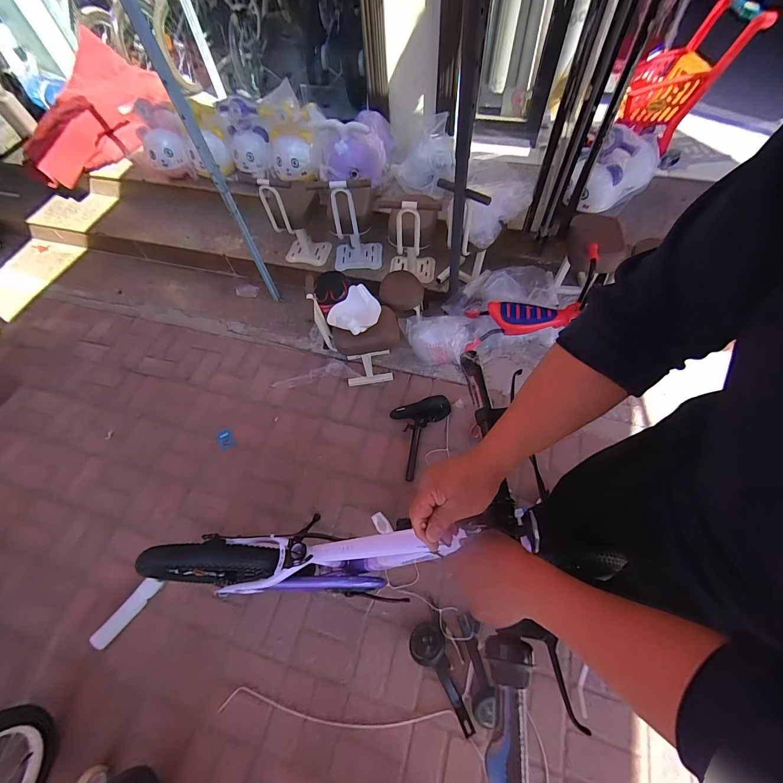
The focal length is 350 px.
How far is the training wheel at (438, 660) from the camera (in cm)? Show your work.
Edge pixels: (428, 620), (466, 739)
Physical span ≈ 35.4 cm
Span in the image = √((466 - 428)² + (739 - 620)²) = 125 px
Distance = focal length · physical span / span in the image = 350 · 35.4 / 125 = 99.1 cm
